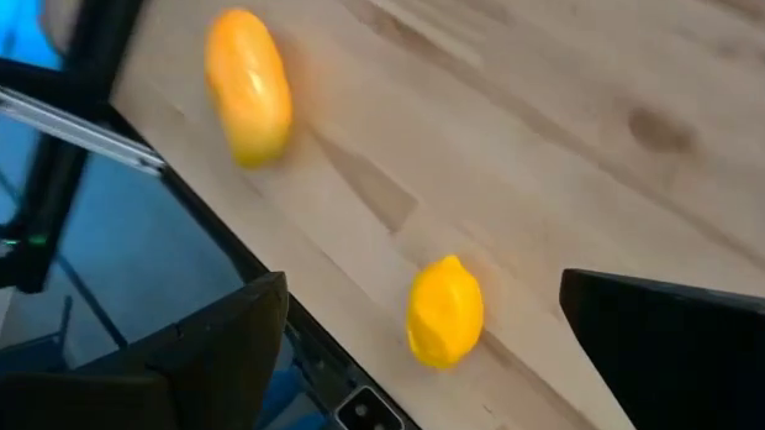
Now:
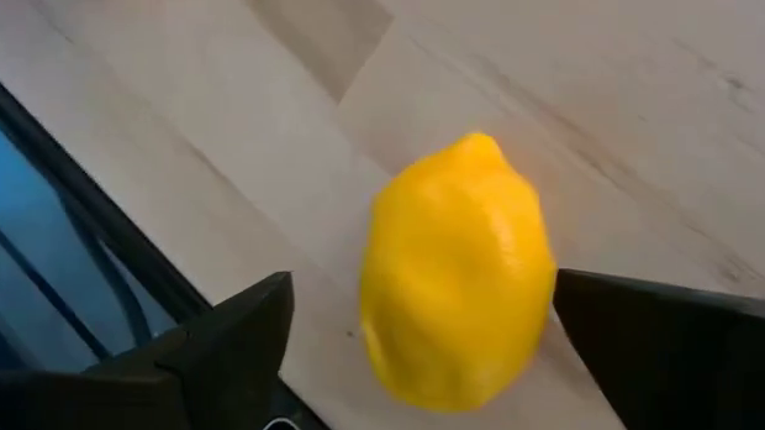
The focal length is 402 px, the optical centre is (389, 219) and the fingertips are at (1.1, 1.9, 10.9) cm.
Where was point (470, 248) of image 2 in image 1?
[450, 301]
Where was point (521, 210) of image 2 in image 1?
[465, 287]
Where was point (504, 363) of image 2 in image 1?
[464, 344]
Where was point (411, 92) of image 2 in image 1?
[426, 233]
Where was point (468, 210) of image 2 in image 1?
[444, 287]
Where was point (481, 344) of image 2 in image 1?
[454, 336]
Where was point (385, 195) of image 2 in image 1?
[417, 279]
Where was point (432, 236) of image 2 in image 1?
[435, 297]
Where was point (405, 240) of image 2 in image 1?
[425, 298]
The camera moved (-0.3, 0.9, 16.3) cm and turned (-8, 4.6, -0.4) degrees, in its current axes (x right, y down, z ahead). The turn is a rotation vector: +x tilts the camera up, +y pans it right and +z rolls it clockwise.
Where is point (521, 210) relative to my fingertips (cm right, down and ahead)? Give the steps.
Match in image 1: (465, 287)
Lens distortion: small
Corrected for the turn = (465, 287) rotated by (8, -4.6, 0.4) degrees = (431, 230)
Shift in x = 431 - 521 = -90 px
Pixels from centre = 431 - 389 = 42 px
Depth = (focal length * move right - pixels from centre * move ahead) / shift = (402 * (-0.3) - 42 * 16.3) / (-90) = (-120.6 - 684.6) / (-90) = -805.2 / (-90) = 8.9 cm
Right of the camera = (x - centre x) * depth / focal length = (521 - 389) * 8.9 / 402 = 2.9 cm
Down from the camera = (y - centre y) * depth / focal length = (210 - 219) * 8.9 / 402 = -0.2 cm
From the fingertips = (right, down, depth) - fingertips = (2.9, -0.2, 8.9) - (1.1, 1.9, 10.9) = (1.8, -2.1, -2.0) cm
Between the fingers? no
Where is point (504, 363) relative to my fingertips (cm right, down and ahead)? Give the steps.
Match in image 1: (464, 344)
Lens distortion: small
Corrected for the turn = (464, 344) rotated by (8, -4.6, 0.4) degrees = (428, 284)
Shift in y = 284 - 363 = -79 px
Pixels from centre = 284 - 219 = 65 px
Depth = (focal length * move down - pixels from centre * move ahead) / shift = (402 * 0.9 - 65 * 16.3) / (-79) = (361.8 - 1059.5) / (-79) = -697.7 / (-79) = 8.8 cm
Right of the camera = (x - centre x) * depth / focal length = (504 - 389) * 8.8 / 402 = 2.5 cm
Down from the camera = (y - centre y) * depth / focal length = (363 - 219) * 8.8 / 402 = 3.2 cm
From the fingertips = (right, down, depth) - fingertips = (2.5, 3.2, 8.8) - (1.1, 1.9, 10.9) = (1.4, 1.3, -2.1) cm
Between the fingers? yes
